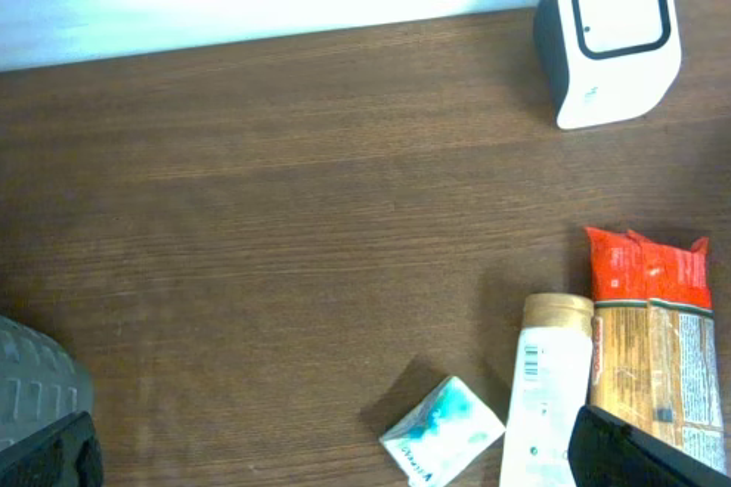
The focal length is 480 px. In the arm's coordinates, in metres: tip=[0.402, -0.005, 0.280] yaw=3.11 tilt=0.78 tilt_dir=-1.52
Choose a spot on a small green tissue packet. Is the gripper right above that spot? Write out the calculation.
Small green tissue packet: at (449, 428)
Spot straight below the gripper: (364, 429)
Offset right in the picture ≈ 0.060 m
Offset up in the picture ≈ 0.001 m
Picture right, in the arm's axes = (cos(yaw), sin(yaw)) = (cos(3.11), sin(3.11)) = (-1.000, 0.032)
Picture up, in the arm's axes = (-sin(yaw), cos(yaw)) = (-0.032, -1.000)
Move = offset right × picture right + offset up × picture up = 0.060 × (-1.000, 0.032) + 0.001 × (-0.032, -1.000) = (-0.060, 0.001) m
New position = tip + move = (0.402, -0.005) + (-0.060, 0.001) = (0.342, -0.004) m
Length of the move = √((-0.060)² + 0.001²) = 0.060 m
Lined up (within 0.02 m)? 0.060 ≥ 0.02, so no
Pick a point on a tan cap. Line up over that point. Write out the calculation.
Tan cap: at (561, 310)
Spot straight below the gripper: (364, 429)
Offset right in the picture ≈ 0.143 m
Offset up in the picture ≈ 0.083 m
Picture right, in the arm's axes = (cos(yaw), sin(yaw)) = (cos(3.11), sin(3.11)) = (-1.000, 0.032)
Picture up, in the arm's axes = (-sin(yaw), cos(yaw)) = (-0.032, -1.000)
Move = offset right × picture right + offset up × picture up = 0.143 × (-1.000, 0.032) + 0.083 × (-0.032, -1.000) = (-0.146, -0.078) m
New position = tip + move = (0.402, -0.005) + (-0.146, -0.078) = (0.256, -0.083) m
Length of the move = √((-0.146)² + (-0.078)²) = 0.166 m
Lined up before moving (within 0.02 m)? 0.166 ≥ 0.02, so no
